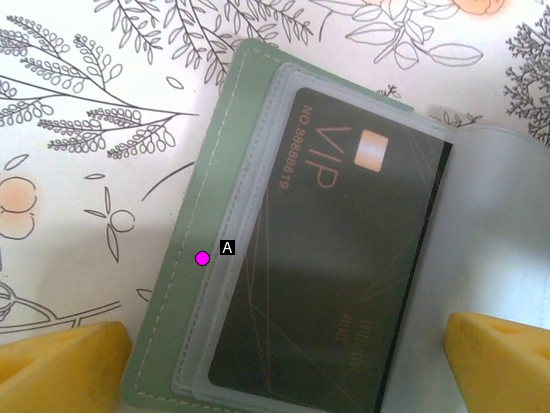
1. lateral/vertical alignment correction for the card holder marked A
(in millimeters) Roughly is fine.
22 left, 20 up
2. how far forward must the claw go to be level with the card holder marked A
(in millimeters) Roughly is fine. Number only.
5
